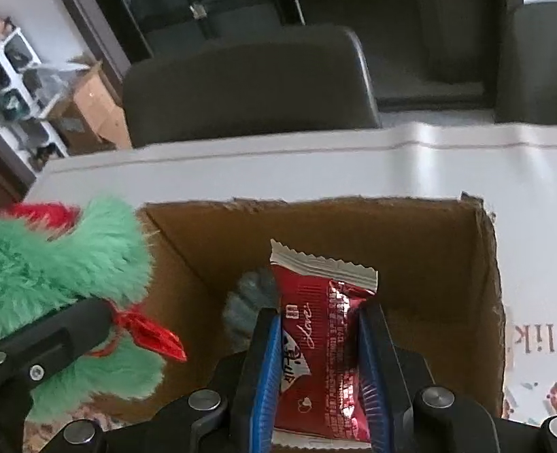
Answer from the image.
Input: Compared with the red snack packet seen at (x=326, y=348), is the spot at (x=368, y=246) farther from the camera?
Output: yes
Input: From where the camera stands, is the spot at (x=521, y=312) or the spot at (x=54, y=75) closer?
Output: spot at (x=521, y=312)
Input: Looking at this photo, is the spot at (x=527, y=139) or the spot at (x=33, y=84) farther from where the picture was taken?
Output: spot at (x=33, y=84)
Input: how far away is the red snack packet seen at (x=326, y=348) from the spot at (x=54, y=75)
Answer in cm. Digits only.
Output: 171.5
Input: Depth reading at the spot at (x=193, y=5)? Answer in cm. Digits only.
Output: 135.5
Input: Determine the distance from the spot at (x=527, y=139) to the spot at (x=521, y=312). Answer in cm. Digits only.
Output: 21.0
